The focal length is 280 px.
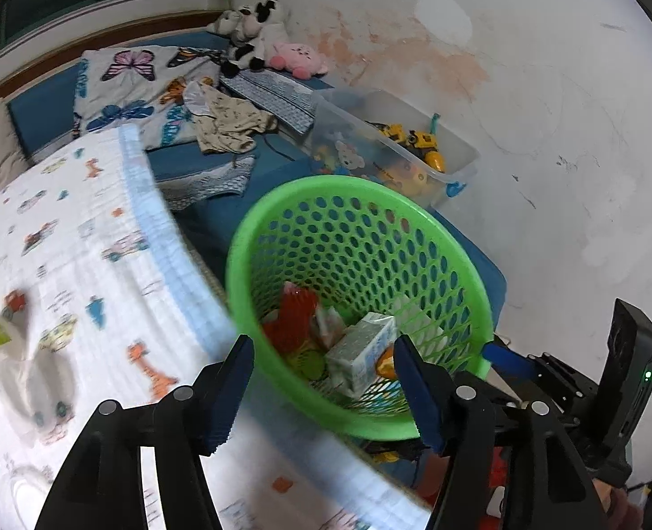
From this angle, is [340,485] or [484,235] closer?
[340,485]

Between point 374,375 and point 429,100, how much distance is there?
31.22 inches

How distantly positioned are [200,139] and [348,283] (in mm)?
712

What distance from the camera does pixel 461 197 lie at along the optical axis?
793mm

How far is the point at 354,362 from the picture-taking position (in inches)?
11.79

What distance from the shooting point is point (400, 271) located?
373 mm

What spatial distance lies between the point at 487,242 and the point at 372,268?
61.1 centimetres

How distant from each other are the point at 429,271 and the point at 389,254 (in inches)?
2.41

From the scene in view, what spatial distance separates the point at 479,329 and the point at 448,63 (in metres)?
0.760

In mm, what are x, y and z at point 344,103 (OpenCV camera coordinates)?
(60, -498, 748)

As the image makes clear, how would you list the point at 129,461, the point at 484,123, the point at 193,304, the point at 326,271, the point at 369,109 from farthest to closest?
the point at 369,109
the point at 484,123
the point at 326,271
the point at 193,304
the point at 129,461

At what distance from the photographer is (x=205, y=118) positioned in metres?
0.772

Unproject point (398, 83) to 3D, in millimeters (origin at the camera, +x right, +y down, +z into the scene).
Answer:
(238, -592, 734)

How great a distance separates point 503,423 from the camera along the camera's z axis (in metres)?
0.059

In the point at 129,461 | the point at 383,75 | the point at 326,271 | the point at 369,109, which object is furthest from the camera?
the point at 369,109

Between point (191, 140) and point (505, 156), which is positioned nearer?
point (505, 156)

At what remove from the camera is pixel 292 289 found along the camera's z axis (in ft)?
1.251

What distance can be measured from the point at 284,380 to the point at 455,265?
9.67 inches

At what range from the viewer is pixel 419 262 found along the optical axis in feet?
1.145

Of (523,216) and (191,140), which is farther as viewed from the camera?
(191,140)

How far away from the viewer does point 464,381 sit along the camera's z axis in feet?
0.269

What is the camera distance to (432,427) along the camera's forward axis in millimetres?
67

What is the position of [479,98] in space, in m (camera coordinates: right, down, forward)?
(0.437, -0.475, 0.586)
